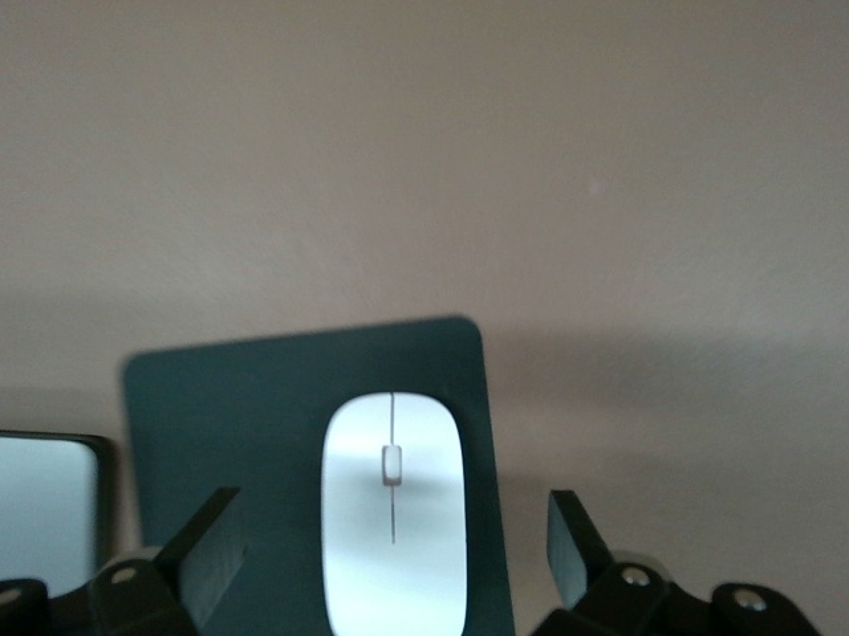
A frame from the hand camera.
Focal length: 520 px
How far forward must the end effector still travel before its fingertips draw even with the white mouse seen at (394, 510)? 31 mm more.
